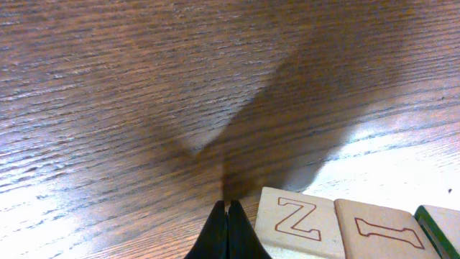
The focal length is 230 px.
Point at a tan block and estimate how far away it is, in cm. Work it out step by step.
Location: (297, 231)
Edge pixels: (256, 223), (337, 223)
Apparent size = 337 - 256 = 81 px
Actual size: about 3.1 cm
Depth = focal length * actual size / apparent size = 230 * 3.1 / 81 = 8.8 cm
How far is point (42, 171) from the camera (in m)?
0.073
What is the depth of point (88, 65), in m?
0.065
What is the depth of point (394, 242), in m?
0.082
